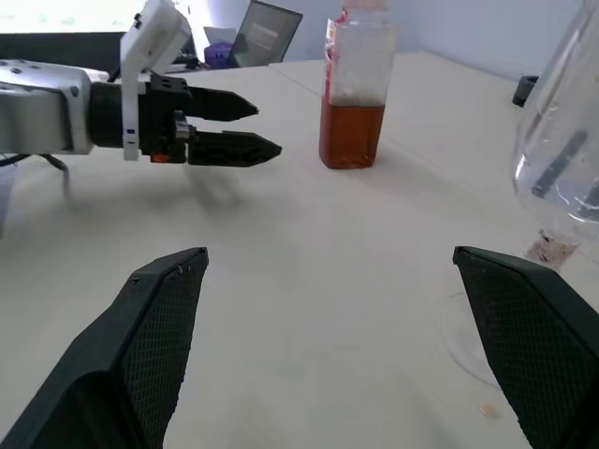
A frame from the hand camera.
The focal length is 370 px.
A string stretched from the point at (524, 332) to the point at (83, 224) would measure 30.5 cm.
The point at (534, 94) and the point at (346, 291) are 14.8 cm apart.
Taking depth into account, the point at (417, 414) and the point at (425, 197) are 20.7 cm apart.
Out of the point at (417, 414) and the point at (524, 332), closest to the camera is the point at (524, 332).
Of the point at (83, 224) and the point at (534, 94), the one nearer the lens is the point at (534, 94).
Between the point at (425, 197) and the point at (346, 291), the one that comes first in depth is the point at (346, 291).
Looking through the camera, the point at (75, 98) is about 25.5 cm away.
